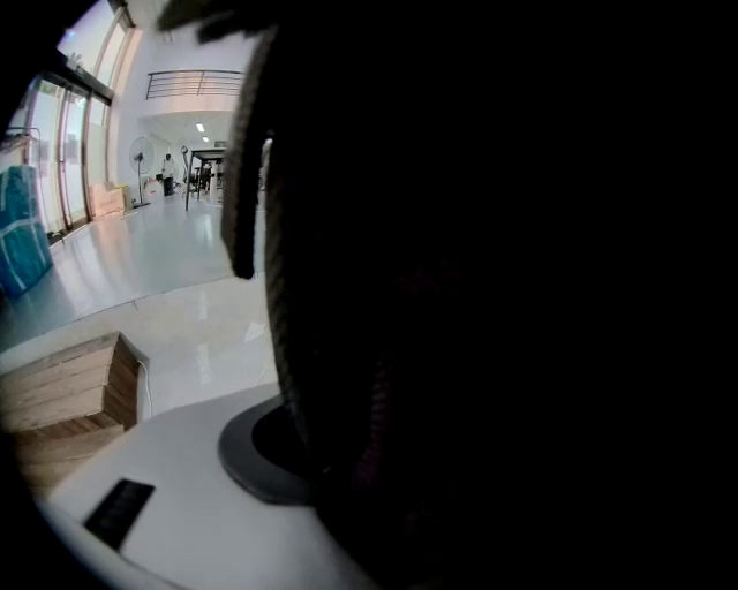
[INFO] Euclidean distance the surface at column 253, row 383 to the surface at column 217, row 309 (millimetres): 330
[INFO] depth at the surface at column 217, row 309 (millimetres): 563
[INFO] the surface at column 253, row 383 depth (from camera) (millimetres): 505
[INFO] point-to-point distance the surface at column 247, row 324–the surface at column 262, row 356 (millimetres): 170
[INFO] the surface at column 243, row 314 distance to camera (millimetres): 646
